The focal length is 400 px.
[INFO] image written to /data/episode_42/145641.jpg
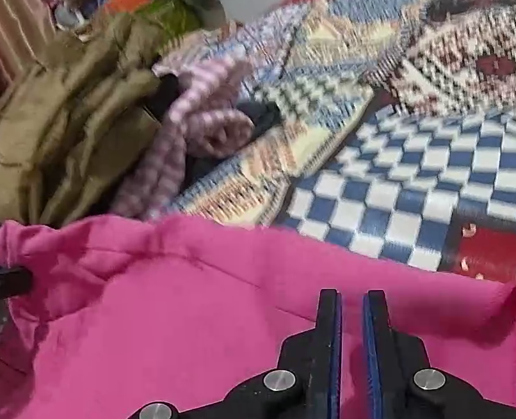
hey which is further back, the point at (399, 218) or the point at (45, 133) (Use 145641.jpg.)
point at (45, 133)
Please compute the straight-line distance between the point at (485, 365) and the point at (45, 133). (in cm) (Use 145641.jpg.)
29.2
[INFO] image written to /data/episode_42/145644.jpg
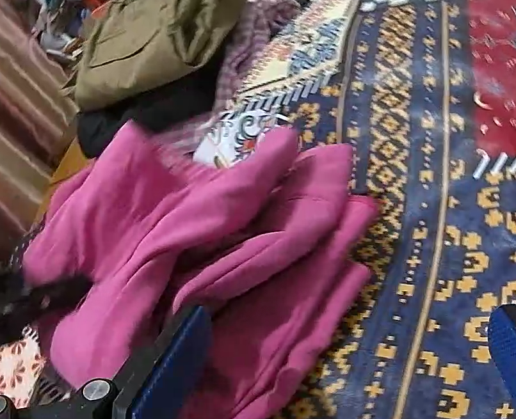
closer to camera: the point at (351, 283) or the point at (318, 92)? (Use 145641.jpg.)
point at (351, 283)
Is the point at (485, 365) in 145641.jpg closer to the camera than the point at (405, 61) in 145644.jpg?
yep
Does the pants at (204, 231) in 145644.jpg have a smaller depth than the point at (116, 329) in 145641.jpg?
yep
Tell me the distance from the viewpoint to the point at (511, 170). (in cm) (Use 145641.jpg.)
17.3
